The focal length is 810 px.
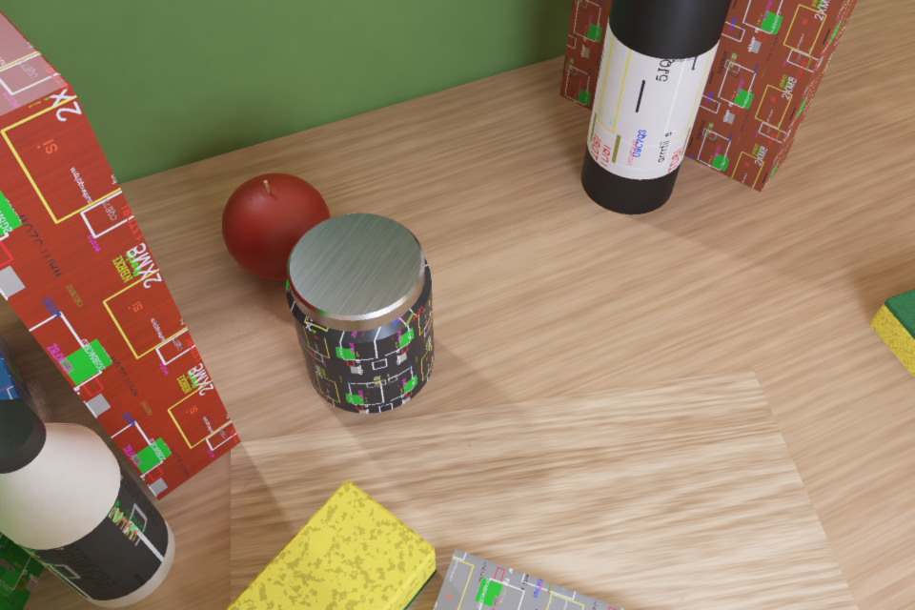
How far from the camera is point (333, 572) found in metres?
0.444

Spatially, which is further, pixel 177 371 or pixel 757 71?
pixel 757 71

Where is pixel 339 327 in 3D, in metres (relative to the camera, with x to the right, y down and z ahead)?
(-0.067, 0.013, 0.463)

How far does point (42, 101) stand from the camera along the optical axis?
29.2 cm

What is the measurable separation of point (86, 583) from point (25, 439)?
0.124 m

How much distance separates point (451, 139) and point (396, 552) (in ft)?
1.240

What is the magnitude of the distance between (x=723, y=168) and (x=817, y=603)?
35.1cm

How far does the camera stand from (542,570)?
483 millimetres

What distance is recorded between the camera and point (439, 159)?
2.255 feet

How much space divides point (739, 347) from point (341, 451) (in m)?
0.288

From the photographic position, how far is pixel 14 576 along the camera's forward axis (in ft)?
1.496

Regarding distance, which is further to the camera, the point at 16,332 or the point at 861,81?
the point at 861,81

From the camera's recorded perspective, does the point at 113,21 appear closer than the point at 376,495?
No

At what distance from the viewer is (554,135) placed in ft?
2.313

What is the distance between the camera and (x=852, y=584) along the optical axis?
480mm

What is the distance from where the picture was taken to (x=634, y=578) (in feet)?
1.577

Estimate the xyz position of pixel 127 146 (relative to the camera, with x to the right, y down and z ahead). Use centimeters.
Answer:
(-26.4, -12.7, 64.9)

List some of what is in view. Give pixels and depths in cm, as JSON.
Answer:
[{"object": "bottle", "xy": [79, 509], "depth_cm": 38.2}]
